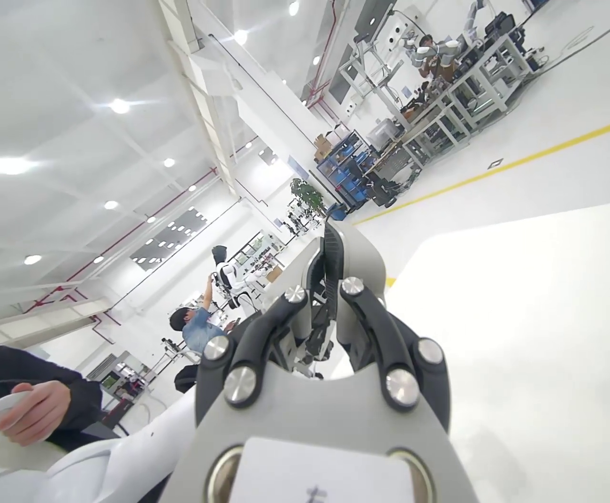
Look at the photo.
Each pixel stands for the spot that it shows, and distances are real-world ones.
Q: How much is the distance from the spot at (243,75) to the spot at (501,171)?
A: 5.46 m
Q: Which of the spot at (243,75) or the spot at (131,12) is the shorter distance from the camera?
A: the spot at (131,12)
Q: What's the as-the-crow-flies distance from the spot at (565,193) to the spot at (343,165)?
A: 4.13 m
